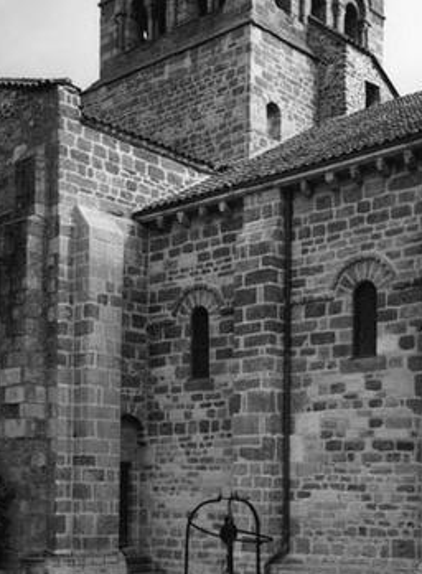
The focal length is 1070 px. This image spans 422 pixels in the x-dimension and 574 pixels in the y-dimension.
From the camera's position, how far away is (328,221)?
18.5m

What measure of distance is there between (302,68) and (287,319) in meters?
10.9

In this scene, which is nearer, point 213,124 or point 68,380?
point 68,380

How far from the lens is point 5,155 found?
22088 mm

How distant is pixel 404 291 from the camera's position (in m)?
17.1

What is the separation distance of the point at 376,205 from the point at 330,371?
2896 mm

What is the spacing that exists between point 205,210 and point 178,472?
5.08 m

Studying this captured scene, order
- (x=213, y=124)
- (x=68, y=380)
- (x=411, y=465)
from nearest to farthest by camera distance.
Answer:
(x=411, y=465) < (x=68, y=380) < (x=213, y=124)

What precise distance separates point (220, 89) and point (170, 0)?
372 centimetres

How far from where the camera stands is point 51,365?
20109 mm

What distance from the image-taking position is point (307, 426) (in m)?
18.2

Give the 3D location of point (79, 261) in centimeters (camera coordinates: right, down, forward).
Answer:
(-249, -48, 2051)

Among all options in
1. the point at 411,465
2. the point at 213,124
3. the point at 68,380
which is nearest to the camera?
the point at 411,465

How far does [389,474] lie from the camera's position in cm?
1686

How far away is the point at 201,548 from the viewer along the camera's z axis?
65.4 feet

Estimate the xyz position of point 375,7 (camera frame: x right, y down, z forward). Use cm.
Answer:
(480, -818, 3141)

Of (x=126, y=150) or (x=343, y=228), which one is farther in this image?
(x=126, y=150)

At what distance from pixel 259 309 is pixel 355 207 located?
2463mm

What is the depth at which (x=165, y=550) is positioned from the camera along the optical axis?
2069cm

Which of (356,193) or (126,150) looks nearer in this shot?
(356,193)

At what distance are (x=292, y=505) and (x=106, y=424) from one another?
13.6 ft

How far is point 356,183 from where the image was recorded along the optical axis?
18.1m

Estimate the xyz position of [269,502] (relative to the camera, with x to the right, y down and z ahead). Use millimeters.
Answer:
(991, 3645, 18058)
